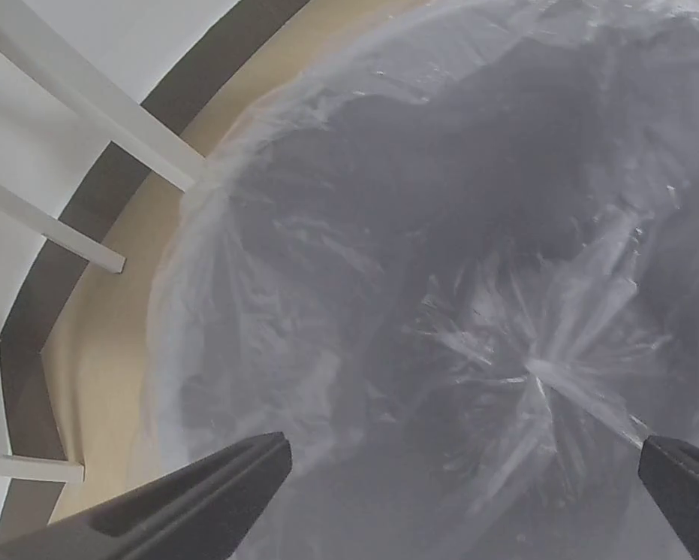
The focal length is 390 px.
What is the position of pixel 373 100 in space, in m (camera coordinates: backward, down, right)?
(-0.139, -0.068, 0.007)

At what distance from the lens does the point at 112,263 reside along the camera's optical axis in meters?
0.609

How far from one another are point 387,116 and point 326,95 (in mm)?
25

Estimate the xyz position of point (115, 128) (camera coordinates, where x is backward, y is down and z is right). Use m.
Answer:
(-0.263, -0.104, -0.176)

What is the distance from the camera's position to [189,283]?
0.131m

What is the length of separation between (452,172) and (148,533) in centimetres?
16.2

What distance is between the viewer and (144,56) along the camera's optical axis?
57.8 centimetres

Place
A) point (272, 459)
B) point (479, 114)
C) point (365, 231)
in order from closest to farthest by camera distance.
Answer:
1. point (272, 459)
2. point (479, 114)
3. point (365, 231)

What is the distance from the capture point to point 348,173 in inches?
6.00

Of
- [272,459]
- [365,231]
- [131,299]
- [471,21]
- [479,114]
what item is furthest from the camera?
[131,299]

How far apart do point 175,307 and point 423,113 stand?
0.114 m

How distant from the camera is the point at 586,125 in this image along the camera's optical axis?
5.24 inches

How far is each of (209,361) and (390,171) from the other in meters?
0.100

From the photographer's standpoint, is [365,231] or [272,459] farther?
[365,231]

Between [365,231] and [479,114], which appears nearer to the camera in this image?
[479,114]

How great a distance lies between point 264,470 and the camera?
9.2cm

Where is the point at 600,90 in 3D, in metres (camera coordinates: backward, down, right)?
(-0.116, -0.073, 0.092)

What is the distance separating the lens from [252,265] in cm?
14.2

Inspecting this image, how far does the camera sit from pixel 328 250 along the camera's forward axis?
0.539 ft

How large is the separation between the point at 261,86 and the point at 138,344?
43.8cm

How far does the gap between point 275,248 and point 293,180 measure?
2.6cm

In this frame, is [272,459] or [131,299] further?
[131,299]

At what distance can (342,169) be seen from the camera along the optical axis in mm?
151
